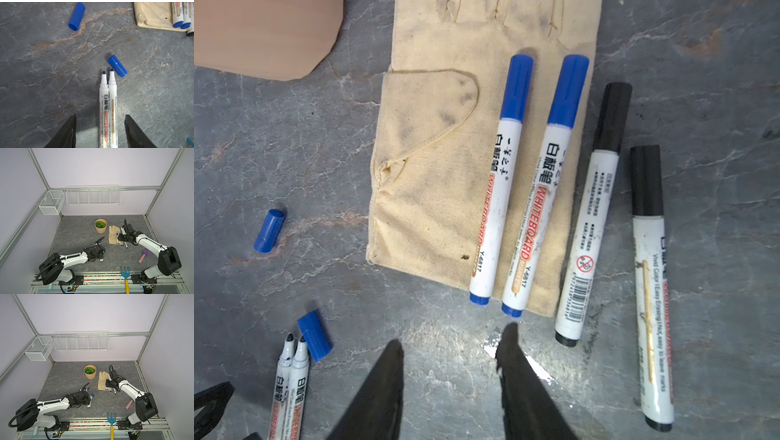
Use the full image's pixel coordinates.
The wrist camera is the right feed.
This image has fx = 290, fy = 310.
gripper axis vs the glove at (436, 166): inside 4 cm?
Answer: Yes
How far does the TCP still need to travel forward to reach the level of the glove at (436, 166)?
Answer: 11.8 cm
